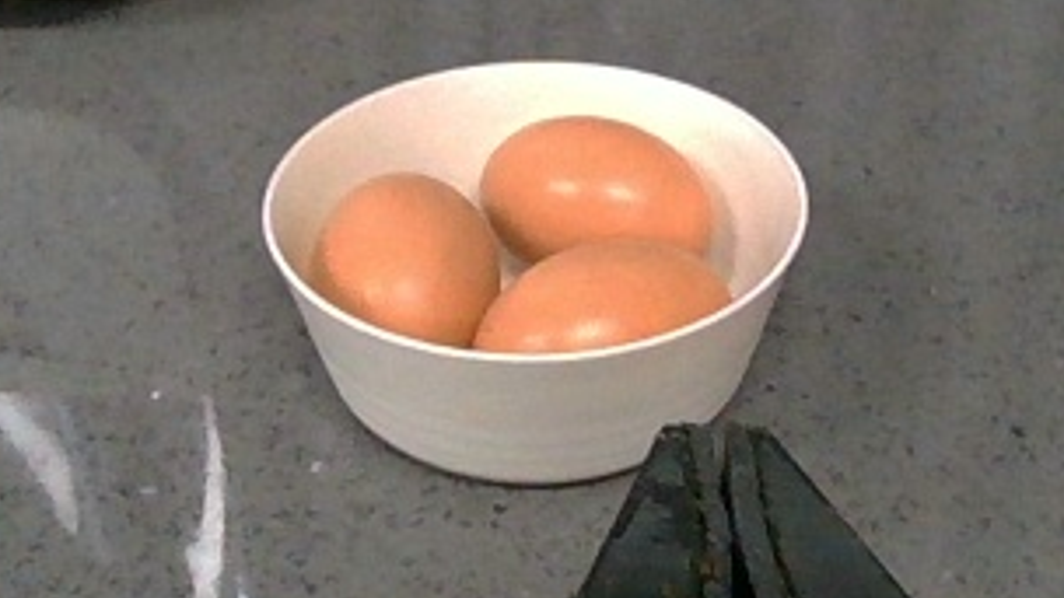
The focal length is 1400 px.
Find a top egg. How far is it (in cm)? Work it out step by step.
Location: (575, 180)
Opposite edges: (480, 191), (701, 182)
Apparent size = sqrt((701 - 480)^2 + (191 - 182)^2) = 221 px
True size ≈ 5.4 cm
Depth = focal length * true size / apparent size = 1400 * 5.4 / 221 = 34.2 cm
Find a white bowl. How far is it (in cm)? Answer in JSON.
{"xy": [512, 417], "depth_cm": 27.3}
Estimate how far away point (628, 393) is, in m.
0.272
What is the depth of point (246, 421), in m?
0.314
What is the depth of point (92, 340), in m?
0.340
